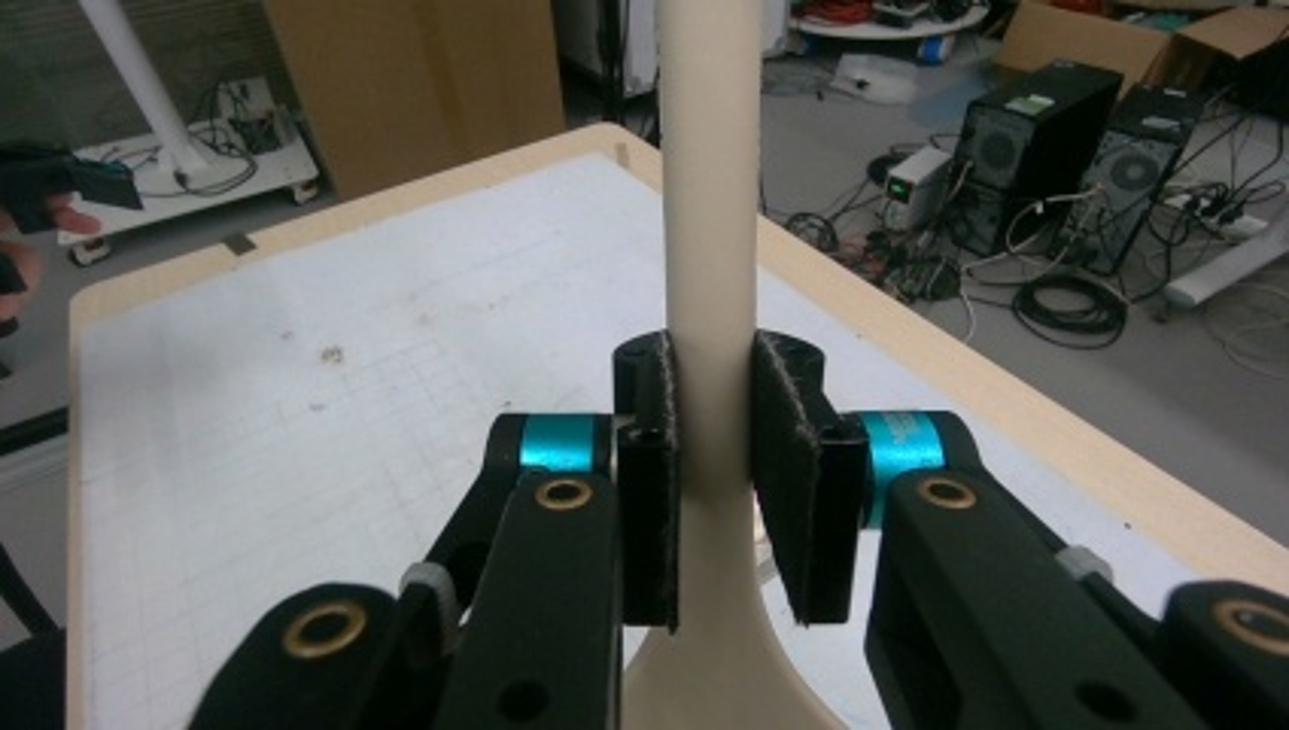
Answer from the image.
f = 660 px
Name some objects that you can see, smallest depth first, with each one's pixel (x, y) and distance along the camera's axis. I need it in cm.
- black computer tower: [1144, 138], 134.8 cm
- white metal stand: [1190, 290], 140.3 cm
- black computer tower: [1032, 138], 140.6 cm
- black cable: [1102, 314], 145.1 cm
- white power supply box: [916, 187], 161.6 cm
- black cable: [816, 229], 178.3 cm
- brown cardboard panel: [393, 92], 186.4 cm
- cardboard box: [1205, 50], 188.3 cm
- black cable: [877, 171], 197.1 cm
- white metal stand: [174, 174], 197.2 cm
- brown cardboard panel: [1038, 34], 214.4 cm

